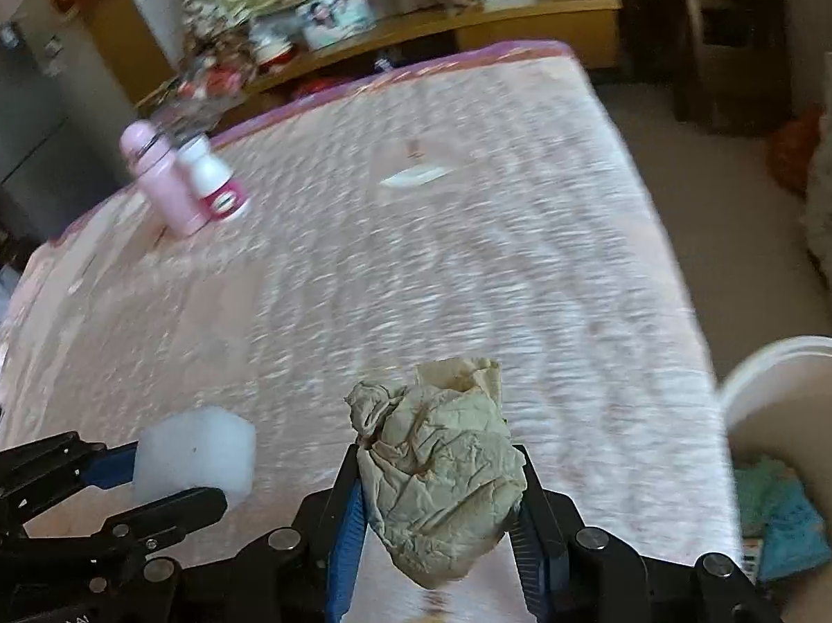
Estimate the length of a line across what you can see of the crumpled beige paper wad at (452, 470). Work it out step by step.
Real span: about 3.7 cm
Edges: (364, 492), (518, 454)
Apparent span = sqrt((518 - 364)^2 + (492 - 454)^2) = 159 px
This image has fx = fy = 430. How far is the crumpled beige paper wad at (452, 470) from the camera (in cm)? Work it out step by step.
Depth = focal length * real span / apparent span = 430 * 3.7 / 159 = 10.0 cm
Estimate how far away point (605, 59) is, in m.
1.082
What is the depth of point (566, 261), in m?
0.267
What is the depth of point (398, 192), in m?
0.374
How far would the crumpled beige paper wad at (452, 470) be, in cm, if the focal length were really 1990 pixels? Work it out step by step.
Depth = focal length * real span / apparent span = 1990 * 3.7 / 159 = 46.3 cm
